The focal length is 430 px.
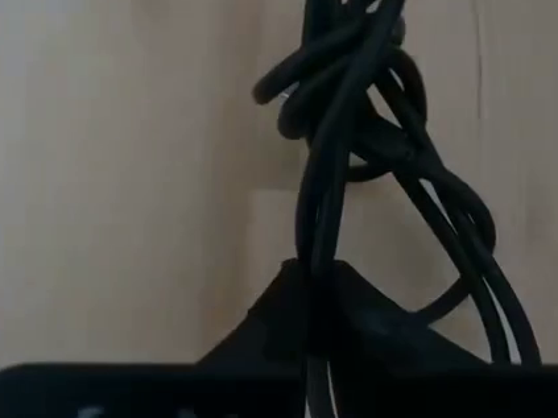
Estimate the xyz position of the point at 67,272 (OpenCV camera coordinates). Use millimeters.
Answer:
(-70, 21, 142)

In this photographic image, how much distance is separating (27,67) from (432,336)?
0.15 meters

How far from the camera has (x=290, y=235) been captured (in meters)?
0.14

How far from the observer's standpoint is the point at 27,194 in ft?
0.47

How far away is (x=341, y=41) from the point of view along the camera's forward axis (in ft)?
0.33

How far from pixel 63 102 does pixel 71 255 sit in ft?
0.17

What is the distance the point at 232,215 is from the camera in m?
0.14

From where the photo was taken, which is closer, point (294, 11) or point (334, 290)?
point (334, 290)

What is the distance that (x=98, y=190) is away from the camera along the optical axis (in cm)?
14.4

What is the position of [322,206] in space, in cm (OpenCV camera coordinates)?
(1.1, -0.1, 10.4)

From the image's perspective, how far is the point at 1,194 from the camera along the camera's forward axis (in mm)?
143

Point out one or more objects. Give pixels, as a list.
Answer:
- black cable [371,128]

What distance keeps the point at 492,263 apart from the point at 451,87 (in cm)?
6.1

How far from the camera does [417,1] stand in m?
0.15

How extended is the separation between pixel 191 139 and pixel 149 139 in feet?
0.05

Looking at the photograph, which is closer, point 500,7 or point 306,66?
point 306,66

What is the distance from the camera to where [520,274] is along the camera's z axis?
0.470 feet
